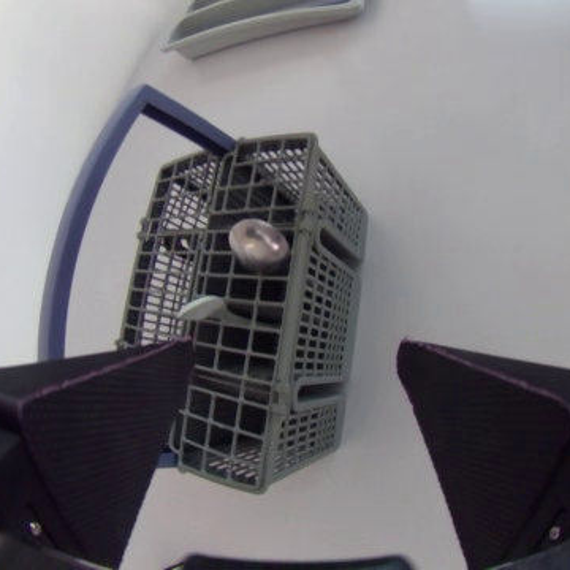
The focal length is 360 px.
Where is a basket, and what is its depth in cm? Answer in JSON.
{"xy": [279, 190], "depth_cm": 22.2}
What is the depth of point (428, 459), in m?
0.23
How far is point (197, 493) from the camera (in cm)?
31.2
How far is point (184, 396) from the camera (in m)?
0.10
